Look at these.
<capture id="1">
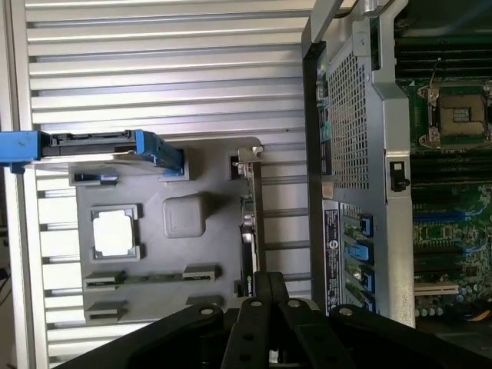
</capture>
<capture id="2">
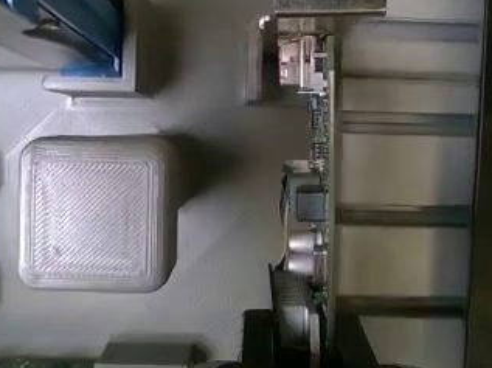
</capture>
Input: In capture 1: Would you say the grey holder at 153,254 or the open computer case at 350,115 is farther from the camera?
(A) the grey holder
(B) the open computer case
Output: (A)
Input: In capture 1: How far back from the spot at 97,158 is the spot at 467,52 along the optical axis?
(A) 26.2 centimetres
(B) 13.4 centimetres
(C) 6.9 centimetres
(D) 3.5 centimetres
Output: (B)
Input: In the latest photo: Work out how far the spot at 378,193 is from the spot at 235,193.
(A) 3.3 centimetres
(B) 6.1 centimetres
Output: (B)
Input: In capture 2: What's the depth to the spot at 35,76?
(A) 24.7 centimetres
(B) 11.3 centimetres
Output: (A)
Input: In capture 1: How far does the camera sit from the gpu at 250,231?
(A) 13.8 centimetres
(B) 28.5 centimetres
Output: (B)
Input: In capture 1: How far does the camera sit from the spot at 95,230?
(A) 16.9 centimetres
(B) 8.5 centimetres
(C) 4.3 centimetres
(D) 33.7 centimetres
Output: (D)
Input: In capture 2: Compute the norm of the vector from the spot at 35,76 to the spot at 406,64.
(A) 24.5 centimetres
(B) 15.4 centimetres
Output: (B)
